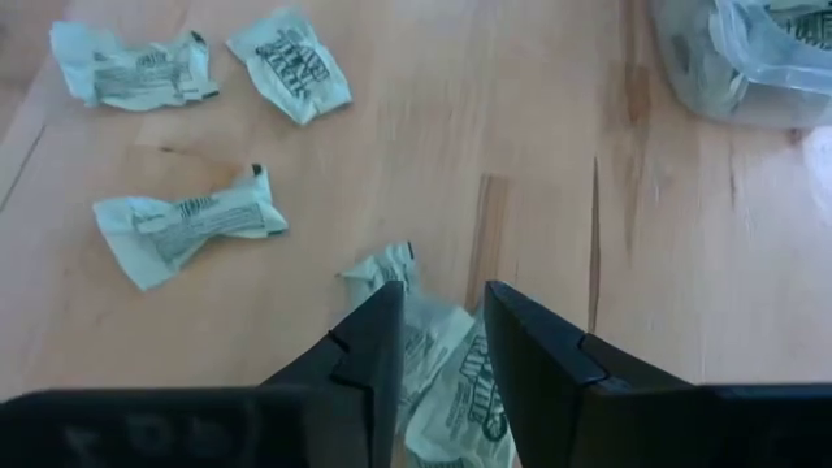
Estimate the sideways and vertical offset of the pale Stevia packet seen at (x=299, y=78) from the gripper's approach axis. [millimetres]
It's 54 mm left and 54 mm up.

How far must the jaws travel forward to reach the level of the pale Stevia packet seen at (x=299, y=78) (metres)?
Still 0.08 m.

